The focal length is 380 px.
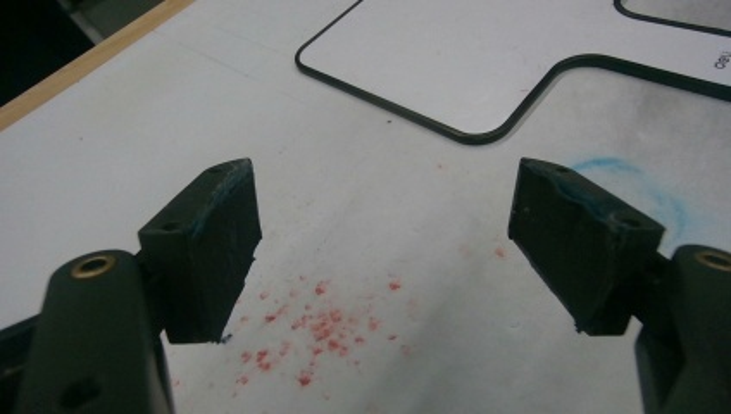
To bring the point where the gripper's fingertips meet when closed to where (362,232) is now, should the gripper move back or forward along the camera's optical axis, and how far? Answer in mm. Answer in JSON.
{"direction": "forward", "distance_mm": 68}

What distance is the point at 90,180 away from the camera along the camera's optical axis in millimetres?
243

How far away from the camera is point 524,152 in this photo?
18.0cm

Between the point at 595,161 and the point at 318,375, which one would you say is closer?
the point at 318,375

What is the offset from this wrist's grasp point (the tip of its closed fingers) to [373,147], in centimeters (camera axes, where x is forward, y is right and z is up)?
(9.6, -0.1, 2.8)

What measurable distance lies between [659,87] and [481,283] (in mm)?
137

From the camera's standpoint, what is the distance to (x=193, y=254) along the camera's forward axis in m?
0.074

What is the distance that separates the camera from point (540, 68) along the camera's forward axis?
7.96 inches

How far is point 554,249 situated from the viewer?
94 millimetres

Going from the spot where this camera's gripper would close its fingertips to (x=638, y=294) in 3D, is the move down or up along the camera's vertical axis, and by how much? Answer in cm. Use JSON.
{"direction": "down", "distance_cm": 2.3}

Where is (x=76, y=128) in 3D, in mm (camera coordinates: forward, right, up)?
(282, -219, 60)

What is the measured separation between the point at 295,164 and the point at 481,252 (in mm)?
111

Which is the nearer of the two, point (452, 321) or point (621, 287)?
point (621, 287)

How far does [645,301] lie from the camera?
3.00 inches

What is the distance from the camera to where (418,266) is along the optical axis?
0.161 m

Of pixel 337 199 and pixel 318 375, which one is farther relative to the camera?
pixel 337 199

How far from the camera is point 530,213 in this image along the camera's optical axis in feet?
0.341

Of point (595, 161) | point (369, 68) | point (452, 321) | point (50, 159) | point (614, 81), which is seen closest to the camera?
point (452, 321)

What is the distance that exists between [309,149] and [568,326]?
0.500 ft

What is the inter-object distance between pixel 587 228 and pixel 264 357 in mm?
128

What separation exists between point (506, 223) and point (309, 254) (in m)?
0.089

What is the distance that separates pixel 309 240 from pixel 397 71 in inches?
4.71

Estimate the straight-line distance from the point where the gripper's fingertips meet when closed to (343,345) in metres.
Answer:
0.074

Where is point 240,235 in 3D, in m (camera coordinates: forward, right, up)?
(0.098, -0.033, -0.007)

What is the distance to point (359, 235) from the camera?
0.575 ft

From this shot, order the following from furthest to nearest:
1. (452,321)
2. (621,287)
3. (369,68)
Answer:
(369,68), (452,321), (621,287)

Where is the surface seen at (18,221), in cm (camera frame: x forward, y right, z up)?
(23.7, -22.2, -0.9)
